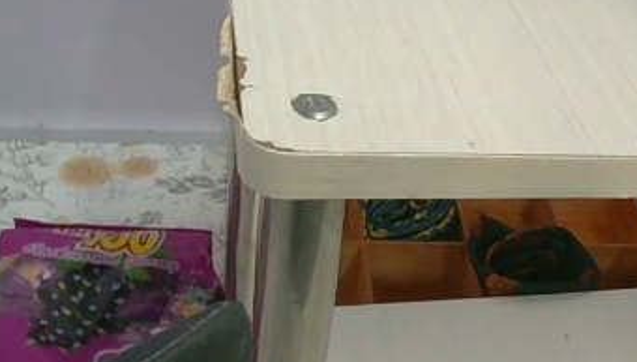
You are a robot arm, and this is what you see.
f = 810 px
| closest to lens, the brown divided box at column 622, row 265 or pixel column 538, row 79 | Pixel column 538, row 79 |
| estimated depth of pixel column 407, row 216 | 636 mm |
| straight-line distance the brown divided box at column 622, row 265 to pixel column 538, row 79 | 451 mm |
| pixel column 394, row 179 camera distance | 211 mm |
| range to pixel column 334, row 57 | 238 mm |
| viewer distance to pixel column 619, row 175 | 219 mm |
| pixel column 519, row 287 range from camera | 559 mm |
